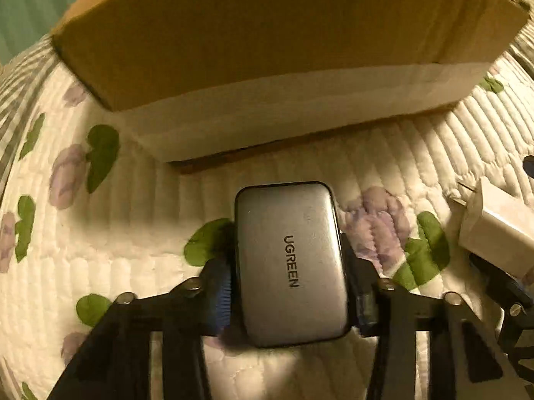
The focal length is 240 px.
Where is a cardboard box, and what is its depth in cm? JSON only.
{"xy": [298, 43], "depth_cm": 5.2}
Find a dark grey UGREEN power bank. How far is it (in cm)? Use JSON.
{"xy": [289, 257], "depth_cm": 8.5}
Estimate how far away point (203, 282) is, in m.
0.077
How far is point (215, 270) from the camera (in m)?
0.084
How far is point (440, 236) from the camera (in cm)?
10.4
